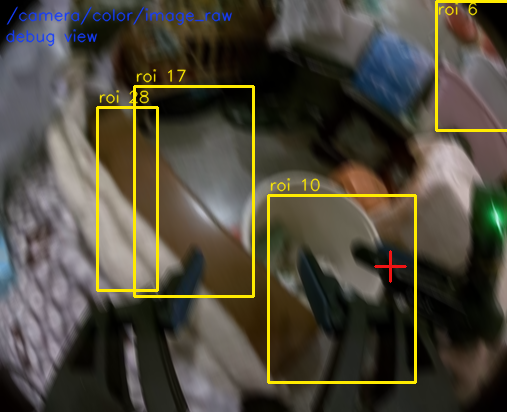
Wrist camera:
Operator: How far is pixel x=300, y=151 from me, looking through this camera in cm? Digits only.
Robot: 101.6
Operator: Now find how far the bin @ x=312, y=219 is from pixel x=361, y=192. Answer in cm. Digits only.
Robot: 35.2
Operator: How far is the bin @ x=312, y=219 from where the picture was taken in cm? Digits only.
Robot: 42.9
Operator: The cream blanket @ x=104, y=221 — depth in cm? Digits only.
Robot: 12.2
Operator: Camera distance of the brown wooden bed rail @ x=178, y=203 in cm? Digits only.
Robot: 18.2
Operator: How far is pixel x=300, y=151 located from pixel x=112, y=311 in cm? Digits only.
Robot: 107.3
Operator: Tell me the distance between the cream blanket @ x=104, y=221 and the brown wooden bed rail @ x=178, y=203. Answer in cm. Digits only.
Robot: 7.6
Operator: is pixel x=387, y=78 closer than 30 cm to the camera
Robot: No
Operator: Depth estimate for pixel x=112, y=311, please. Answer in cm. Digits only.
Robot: 6.0
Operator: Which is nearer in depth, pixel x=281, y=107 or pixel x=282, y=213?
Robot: pixel x=282, y=213
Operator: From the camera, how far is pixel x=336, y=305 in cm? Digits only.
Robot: 6.9
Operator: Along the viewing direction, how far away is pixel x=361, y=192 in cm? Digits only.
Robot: 64.2
